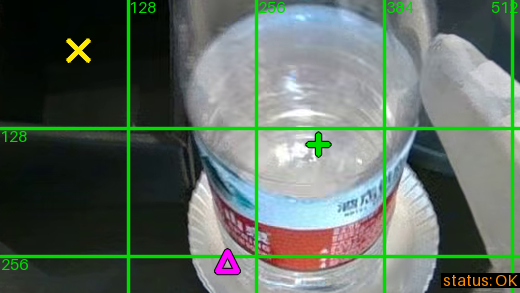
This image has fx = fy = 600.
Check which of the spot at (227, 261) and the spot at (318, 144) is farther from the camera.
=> spot at (227, 261)
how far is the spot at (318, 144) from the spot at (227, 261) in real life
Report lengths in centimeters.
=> 14
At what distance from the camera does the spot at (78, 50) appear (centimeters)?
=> 30
